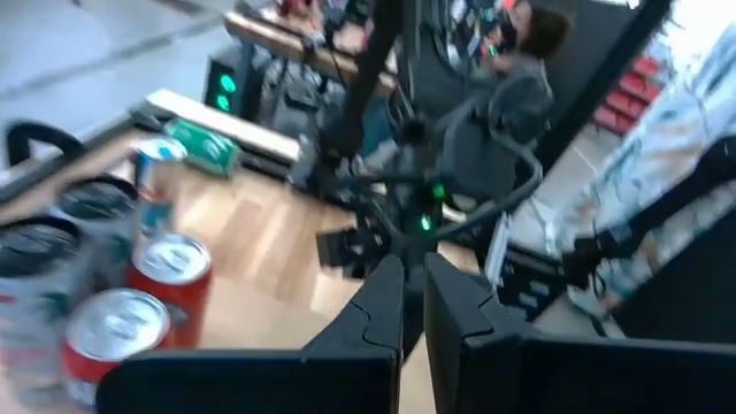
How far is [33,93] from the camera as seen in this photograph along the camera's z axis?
2083mm

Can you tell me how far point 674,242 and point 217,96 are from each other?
2.642 metres

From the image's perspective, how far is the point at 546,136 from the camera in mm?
664

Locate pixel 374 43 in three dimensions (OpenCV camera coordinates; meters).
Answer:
(0.006, -0.252, 0.560)

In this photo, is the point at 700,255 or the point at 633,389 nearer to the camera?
the point at 633,389

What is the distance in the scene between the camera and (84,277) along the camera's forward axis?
252mm

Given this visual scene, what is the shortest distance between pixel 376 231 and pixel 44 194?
0.494 meters

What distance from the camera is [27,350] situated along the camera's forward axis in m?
0.251

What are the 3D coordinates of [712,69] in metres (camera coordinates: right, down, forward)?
(1.851, -0.760, 1.995)

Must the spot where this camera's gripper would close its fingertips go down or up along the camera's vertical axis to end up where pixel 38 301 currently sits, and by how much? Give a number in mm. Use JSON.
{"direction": "down", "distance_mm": 38}

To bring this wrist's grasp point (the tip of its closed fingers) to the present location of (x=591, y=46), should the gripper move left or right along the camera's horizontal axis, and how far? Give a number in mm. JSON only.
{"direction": "right", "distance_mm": 336}

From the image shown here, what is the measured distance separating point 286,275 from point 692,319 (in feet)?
6.851

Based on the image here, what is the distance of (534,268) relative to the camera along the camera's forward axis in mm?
803

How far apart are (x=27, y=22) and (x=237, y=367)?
384.5 cm

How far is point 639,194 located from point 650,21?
199.8 cm

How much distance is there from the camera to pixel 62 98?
215.2 cm

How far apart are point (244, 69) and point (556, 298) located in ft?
5.288

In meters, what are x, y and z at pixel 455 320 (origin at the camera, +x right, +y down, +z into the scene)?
(0.015, 0.020, 0.066)

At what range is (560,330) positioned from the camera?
6.710 ft

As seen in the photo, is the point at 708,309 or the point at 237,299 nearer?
the point at 237,299

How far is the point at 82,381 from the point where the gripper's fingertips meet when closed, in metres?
0.246

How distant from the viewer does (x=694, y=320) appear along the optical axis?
5.745 ft

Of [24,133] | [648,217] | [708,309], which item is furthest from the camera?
[708,309]

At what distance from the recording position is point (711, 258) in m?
1.775

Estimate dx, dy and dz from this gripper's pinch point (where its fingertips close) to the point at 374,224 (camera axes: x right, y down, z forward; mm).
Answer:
(-7, -7, 202)

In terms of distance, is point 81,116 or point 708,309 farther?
point 81,116

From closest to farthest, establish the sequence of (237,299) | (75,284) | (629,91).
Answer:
(75,284) → (237,299) → (629,91)
